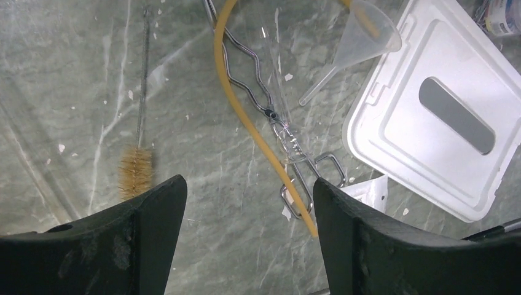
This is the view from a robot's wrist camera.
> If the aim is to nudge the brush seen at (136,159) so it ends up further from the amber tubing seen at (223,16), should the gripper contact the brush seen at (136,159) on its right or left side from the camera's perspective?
right
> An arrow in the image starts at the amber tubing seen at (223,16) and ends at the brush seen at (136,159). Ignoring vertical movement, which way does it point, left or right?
left
